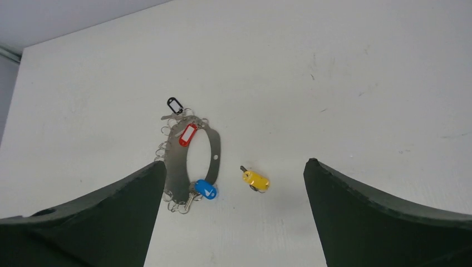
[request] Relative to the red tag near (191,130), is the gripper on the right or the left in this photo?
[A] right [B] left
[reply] A
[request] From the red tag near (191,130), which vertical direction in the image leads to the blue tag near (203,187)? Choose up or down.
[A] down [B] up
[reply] A
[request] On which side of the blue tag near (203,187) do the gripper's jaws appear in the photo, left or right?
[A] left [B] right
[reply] B
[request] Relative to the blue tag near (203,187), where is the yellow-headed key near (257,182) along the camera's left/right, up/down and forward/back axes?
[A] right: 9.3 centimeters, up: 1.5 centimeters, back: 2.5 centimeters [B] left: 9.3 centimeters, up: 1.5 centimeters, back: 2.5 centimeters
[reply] A
